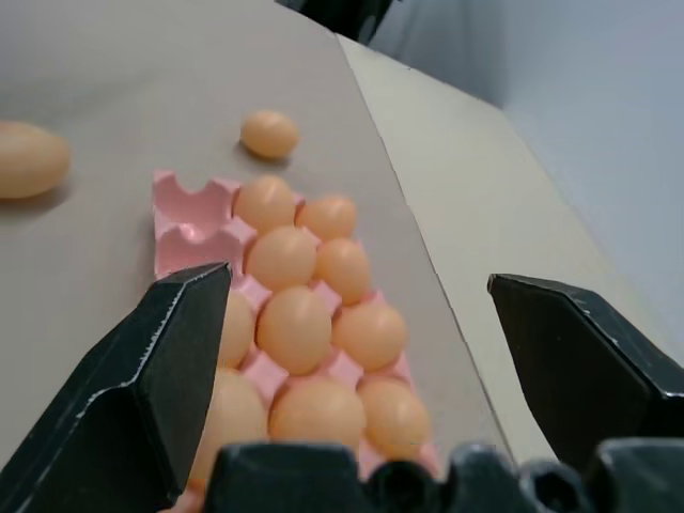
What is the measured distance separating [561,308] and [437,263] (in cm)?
32.2

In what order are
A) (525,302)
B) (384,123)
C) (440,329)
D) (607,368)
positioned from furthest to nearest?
1. (384,123)
2. (440,329)
3. (525,302)
4. (607,368)

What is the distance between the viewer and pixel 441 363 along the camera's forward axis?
0.309 m

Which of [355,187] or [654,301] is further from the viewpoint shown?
[654,301]

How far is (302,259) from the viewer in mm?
243

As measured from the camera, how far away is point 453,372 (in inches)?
12.19

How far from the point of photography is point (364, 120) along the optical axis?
1.696 ft

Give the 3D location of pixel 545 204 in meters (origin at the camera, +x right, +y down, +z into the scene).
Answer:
(0.317, -0.077, 0.639)

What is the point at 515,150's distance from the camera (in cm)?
73.4

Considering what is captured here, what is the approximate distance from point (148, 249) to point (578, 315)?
0.238 m

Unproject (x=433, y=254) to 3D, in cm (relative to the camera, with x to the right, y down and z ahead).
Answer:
(9.0, -0.1, 39.6)

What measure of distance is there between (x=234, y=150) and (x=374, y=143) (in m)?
0.190

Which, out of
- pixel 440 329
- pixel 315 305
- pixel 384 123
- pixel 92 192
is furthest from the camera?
pixel 384 123

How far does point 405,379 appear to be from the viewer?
0.812 feet

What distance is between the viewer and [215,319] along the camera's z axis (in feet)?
0.295

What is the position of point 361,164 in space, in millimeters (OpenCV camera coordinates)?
(26, -95, 440)

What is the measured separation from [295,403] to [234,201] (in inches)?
5.55

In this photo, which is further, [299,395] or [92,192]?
[92,192]

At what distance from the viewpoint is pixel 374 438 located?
206 millimetres

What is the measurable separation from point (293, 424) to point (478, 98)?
82.2 centimetres

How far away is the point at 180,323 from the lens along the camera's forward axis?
6.9cm

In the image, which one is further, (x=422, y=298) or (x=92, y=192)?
(x=422, y=298)
